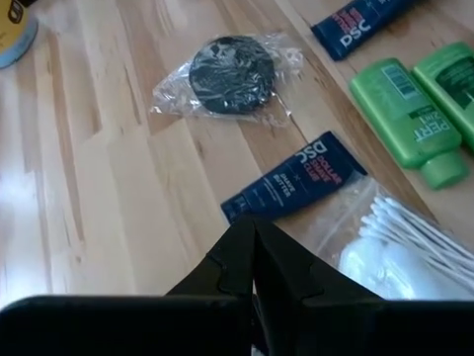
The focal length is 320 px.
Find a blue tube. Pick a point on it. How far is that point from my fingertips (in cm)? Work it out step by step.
Where the fingertips would meet: pixel (253, 237), depth ≈ 11.0 cm
Blue tube: pixel (323, 167), depth ≈ 23.1 cm
Ahead = object depth - fingertip depth = 23.1 - 11.0 = 12.1 cm
Right of the fingertips ≈ 6.2 cm
Down from the fingertips ≈ -2.9 cm
Distance = √(ahead² + right² + down²) = √(12.1² + 6.2² + (-2.9)²) = 13.9 cm
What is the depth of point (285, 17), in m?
0.307
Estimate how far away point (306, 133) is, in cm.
25.6
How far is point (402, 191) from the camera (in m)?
0.214
